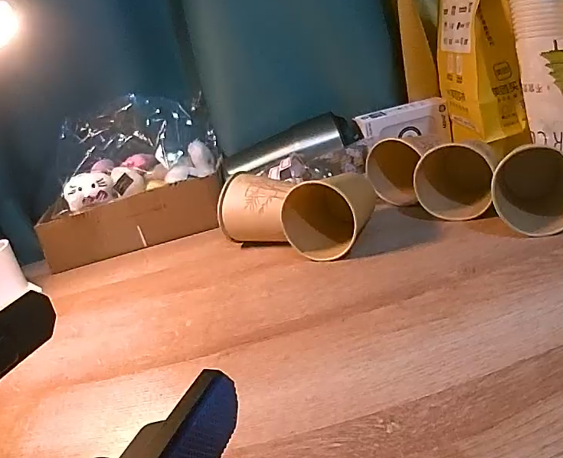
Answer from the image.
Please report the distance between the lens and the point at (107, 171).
Depth: 56.4 centimeters.
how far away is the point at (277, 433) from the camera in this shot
Estimated at 22.7 centimeters.
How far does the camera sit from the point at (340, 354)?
About 27.3 centimeters from the camera.
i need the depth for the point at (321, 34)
Depth: 56.1 centimeters.
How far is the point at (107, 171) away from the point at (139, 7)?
Looks like 22.4 centimeters.
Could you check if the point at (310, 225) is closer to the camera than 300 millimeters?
No.
